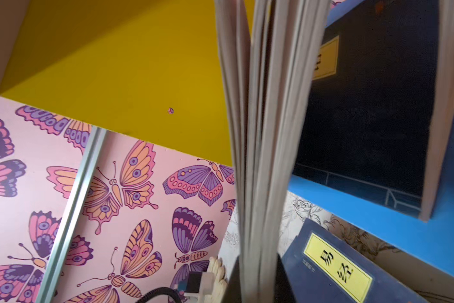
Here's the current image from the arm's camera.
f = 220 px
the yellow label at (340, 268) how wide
3.1 cm

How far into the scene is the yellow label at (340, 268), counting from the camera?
27.5 cm

